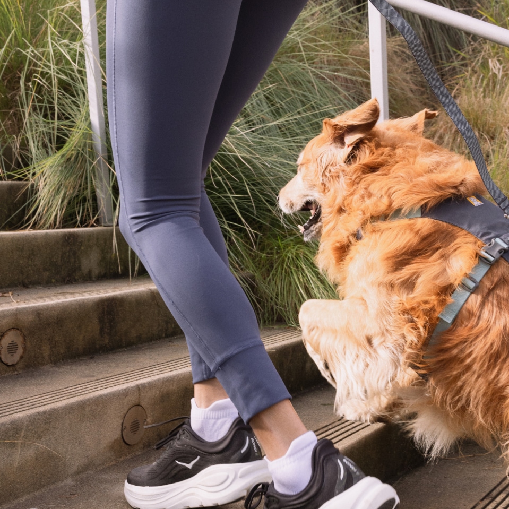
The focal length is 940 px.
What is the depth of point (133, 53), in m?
1.234
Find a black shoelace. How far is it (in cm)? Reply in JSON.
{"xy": [252, 506], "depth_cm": 147.8}
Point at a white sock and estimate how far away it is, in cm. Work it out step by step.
Location: (293, 465)
Endpoints: (280, 491), (311, 432)
Apparent size = √((311 − 280)² + (491 − 432)²) = 67 px
Actual size ≈ 9.1 cm
Depth = focal length × actual size / apparent size = 940 × 9.1 / 67 = 127.7 cm
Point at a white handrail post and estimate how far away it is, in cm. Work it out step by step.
Location: (378, 61)
Endpoints: (370, 3), (383, 120)
Apparent size = √((383 − 370)² + (120 − 3)²) = 118 px
Actual size ≈ 27.8 cm
Depth = focal length × actual size / apparent size = 940 × 27.8 / 118 = 221.5 cm
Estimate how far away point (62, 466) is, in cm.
158.7
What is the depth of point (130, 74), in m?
1.245
